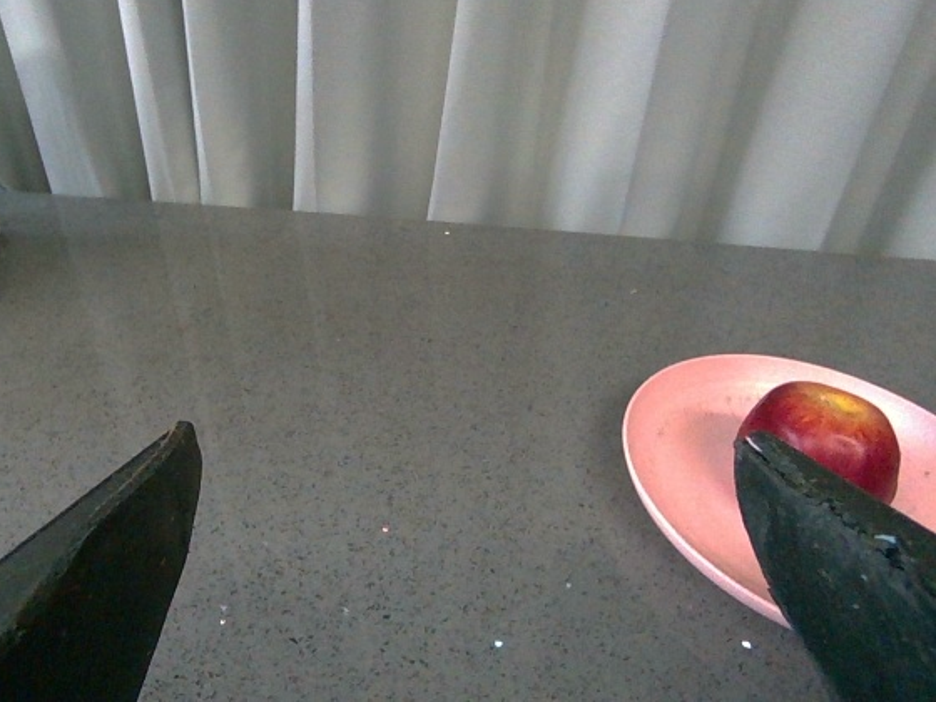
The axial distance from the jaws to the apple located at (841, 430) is 0.198 m.
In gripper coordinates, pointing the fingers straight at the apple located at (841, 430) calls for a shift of 0.229 m to the right and 0.165 m down.
